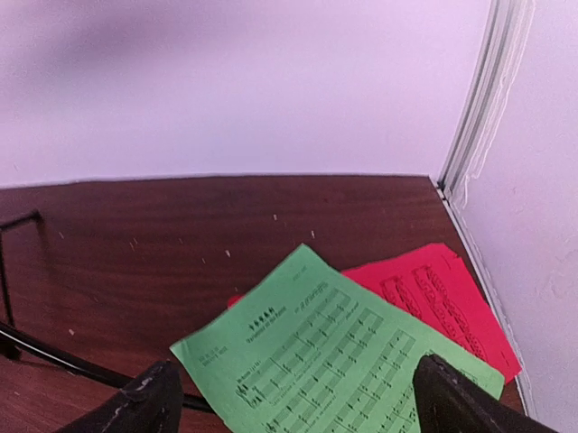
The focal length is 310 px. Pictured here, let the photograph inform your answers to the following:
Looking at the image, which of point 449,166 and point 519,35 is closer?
point 519,35

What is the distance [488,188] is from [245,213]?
14.78 inches

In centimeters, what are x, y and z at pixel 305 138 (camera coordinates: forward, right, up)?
(45.6, 1.9, 11.5)

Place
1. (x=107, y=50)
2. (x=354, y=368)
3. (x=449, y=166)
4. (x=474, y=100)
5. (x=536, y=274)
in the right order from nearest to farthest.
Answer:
(x=354, y=368) < (x=536, y=274) < (x=107, y=50) < (x=474, y=100) < (x=449, y=166)

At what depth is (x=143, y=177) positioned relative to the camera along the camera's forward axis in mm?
484

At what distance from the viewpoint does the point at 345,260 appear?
0.374m

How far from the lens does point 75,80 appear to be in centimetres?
36.1

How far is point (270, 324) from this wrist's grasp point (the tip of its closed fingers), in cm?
21.8

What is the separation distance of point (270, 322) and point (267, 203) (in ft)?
0.626

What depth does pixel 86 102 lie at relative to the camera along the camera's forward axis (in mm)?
387

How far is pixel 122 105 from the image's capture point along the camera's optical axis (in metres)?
0.400

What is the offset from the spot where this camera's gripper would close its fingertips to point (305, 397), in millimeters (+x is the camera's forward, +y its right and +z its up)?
(159, 10, -115)

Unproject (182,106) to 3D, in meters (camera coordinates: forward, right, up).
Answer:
(0.412, -0.162, 0.157)

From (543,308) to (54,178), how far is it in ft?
2.700

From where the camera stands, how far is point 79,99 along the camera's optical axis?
383mm

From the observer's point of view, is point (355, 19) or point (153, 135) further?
point (153, 135)

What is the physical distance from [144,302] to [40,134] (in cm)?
38.8

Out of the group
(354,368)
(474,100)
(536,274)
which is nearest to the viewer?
(354,368)

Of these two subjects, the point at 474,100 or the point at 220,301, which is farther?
the point at 474,100

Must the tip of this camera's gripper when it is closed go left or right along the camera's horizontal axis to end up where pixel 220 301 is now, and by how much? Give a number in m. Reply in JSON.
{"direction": "left", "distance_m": 0.082}

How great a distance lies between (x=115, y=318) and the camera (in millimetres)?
300

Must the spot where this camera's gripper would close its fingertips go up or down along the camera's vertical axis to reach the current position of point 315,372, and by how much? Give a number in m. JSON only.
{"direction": "down", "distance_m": 0.097}

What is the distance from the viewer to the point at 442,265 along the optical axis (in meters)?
0.361

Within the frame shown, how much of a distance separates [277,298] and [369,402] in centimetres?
14.6

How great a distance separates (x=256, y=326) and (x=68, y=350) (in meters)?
0.228

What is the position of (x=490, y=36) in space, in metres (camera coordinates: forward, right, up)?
(0.323, 0.280, 0.252)

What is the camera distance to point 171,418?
0.264 feet
